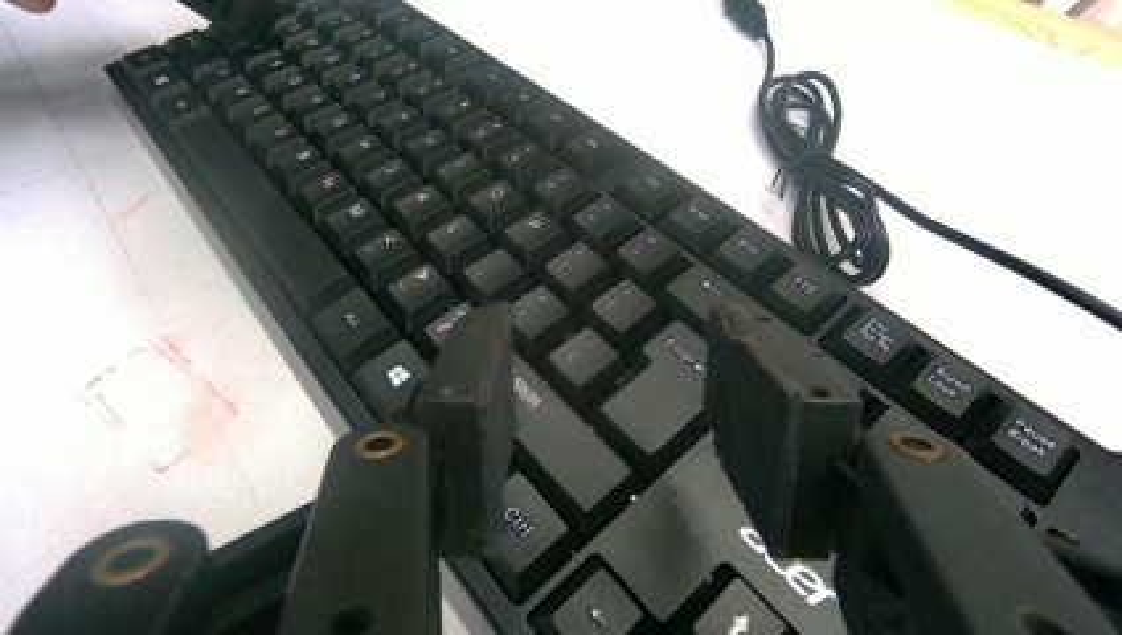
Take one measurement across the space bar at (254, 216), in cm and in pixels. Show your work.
Physical size ~ 1.6 cm
Opposite edges: (238, 229), (280, 197)
Size in the image = sqrt((280 - 238)**2 + (229 - 197)**2) = 53 px
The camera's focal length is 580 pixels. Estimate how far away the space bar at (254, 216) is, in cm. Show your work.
Distance from the camera = focal length * physical size / size in the image = 580 * 1.6 / 53 = 17.5 cm
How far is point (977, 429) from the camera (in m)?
0.133
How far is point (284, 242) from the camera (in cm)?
17.5
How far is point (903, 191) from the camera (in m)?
0.217
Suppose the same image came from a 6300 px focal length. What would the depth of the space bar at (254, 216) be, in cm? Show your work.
Distance from the camera = focal length * physical size / size in the image = 6300 * 1.6 / 53 = 190.2 cm
